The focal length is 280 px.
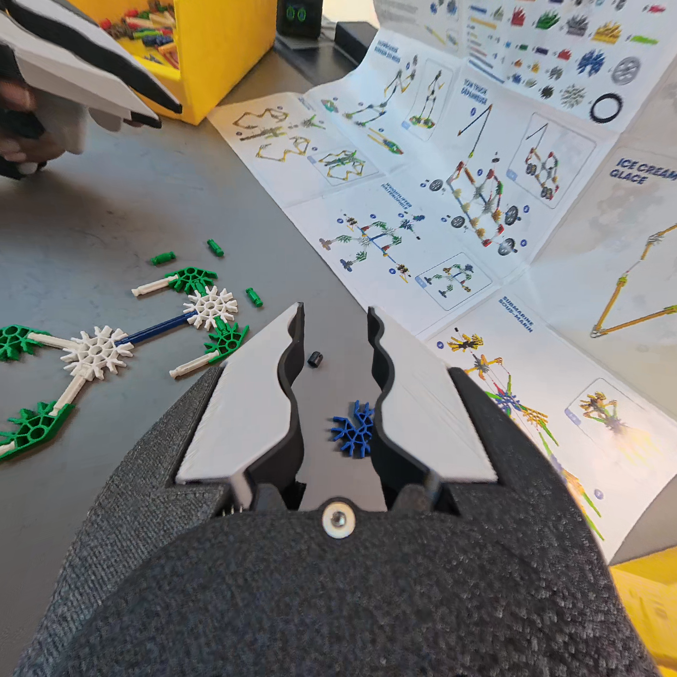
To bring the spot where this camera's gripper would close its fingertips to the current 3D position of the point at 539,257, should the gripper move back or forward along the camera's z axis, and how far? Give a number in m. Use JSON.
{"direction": "forward", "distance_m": 0.117}

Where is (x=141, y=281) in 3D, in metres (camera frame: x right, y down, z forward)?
(-0.155, -0.045, 0.223)

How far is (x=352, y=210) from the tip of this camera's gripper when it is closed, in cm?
19.5

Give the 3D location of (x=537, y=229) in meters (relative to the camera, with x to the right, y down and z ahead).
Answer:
(0.186, -0.102, 0.265)

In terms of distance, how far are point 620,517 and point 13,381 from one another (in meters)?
0.411

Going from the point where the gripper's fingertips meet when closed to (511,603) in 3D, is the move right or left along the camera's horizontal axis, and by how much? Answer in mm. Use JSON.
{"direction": "right", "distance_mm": 26}

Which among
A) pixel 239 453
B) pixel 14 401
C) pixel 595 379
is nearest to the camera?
pixel 239 453

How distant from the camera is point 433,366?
0.313 feet

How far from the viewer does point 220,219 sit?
0.266 meters

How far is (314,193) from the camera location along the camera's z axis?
0.999ft

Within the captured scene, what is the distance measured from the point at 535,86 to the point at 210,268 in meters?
0.302

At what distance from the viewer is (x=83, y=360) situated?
7.22 inches

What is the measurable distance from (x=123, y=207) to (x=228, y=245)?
0.099m

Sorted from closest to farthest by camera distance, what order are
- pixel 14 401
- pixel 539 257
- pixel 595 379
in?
pixel 14 401 < pixel 595 379 < pixel 539 257

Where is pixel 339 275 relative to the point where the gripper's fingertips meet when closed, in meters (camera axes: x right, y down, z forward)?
(0.001, -0.043, 0.106)

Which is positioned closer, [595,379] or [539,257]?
[595,379]

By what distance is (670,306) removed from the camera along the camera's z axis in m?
0.204

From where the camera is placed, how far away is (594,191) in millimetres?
218

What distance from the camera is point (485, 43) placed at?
0.828 ft

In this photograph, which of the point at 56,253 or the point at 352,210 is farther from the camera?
the point at 352,210

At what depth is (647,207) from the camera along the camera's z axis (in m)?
0.200

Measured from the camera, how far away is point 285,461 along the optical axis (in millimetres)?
71

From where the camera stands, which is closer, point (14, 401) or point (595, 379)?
point (14, 401)

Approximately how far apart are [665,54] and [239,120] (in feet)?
1.206

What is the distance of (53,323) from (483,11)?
0.417m

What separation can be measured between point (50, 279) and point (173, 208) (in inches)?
4.38

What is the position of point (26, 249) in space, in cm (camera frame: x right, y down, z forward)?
(-24.0, -6.8, 21.9)
